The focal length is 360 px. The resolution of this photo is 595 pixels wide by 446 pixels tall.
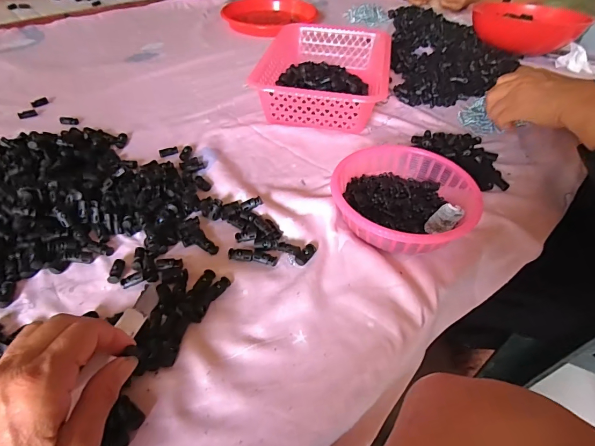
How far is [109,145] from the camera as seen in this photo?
1.737 feet

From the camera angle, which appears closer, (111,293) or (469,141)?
(111,293)

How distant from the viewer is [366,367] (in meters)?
0.32

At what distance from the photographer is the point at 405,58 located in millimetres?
756

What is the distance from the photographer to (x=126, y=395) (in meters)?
0.29

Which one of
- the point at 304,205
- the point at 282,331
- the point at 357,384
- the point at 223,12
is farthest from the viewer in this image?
the point at 223,12

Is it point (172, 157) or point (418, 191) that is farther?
point (172, 157)

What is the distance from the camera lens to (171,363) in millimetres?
314

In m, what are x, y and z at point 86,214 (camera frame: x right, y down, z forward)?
(-0.249, -0.009, 0.414)

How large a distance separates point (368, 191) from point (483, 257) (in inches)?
6.31

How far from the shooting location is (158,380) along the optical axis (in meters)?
0.30

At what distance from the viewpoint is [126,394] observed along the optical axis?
291 mm

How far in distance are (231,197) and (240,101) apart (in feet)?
0.82

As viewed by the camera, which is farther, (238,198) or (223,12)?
(223,12)

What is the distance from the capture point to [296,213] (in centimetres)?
44.7

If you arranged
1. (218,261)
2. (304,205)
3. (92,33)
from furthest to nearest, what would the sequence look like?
(92,33) → (304,205) → (218,261)

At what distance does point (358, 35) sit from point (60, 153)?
569mm

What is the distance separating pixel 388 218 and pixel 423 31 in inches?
25.77

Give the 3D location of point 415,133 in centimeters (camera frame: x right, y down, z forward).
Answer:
(19.2, -14.5, 59.1)

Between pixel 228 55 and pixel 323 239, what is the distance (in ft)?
1.83

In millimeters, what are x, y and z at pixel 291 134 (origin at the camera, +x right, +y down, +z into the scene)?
(-10, -140, 575)

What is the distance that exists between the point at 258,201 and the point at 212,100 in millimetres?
294

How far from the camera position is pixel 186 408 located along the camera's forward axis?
0.29m
